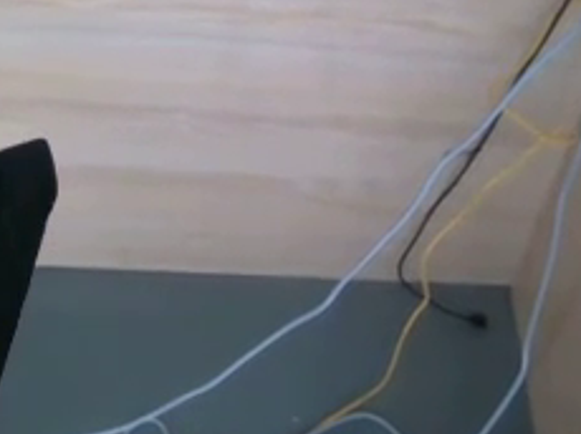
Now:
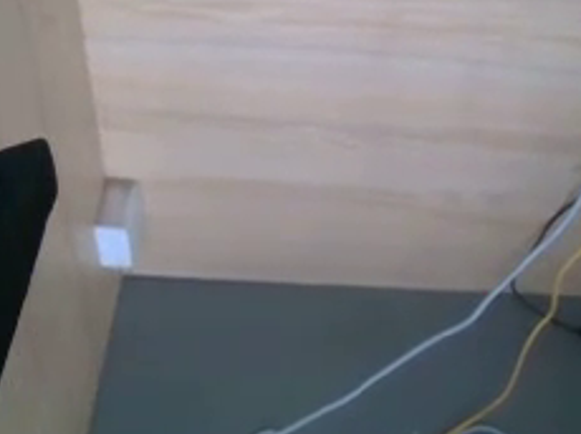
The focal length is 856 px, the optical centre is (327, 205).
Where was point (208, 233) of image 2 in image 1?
[93, 221]
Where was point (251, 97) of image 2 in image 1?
[112, 83]
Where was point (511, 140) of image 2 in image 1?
[378, 125]
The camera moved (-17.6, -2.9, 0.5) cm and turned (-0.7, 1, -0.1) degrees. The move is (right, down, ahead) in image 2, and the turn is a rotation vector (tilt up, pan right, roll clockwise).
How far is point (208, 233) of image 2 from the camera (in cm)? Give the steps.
Same point in image 1: (93, 221)
Lens distortion: small
With the camera's turn undone = (93, 221) rotated by (0.7, -1, 0.1) degrees = (77, 210)
Shift in x = 77 - 208 = -131 px
Pixels from centre = 77 - 327 = -250 px
Depth = (focal length * move right - pixels from centre * move ahead) / shift = (856 * (-17.6) - (-250) * 0.5) / (-131) = (-15065.6 - (-125)) / (-131) = -14940.6 / (-131) = 114.1 cm
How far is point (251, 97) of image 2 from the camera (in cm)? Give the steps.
Same point in image 1: (112, 83)
Lens distortion: small
With the camera's turn undone = (112, 83) rotated by (0.7, -1, 0.1) degrees = (96, 71)
Shift in x = 96 - 251 = -155 px
Pixels from centre = 96 - 327 = -231 px
Depth = (focal length * move right - pixels from centre * move ahead) / shift = (856 * (-17.6) - (-231) * 0.5) / (-155) = (-15065.6 - (-115.5)) / (-155) = -14950.1 / (-155) = 96.5 cm
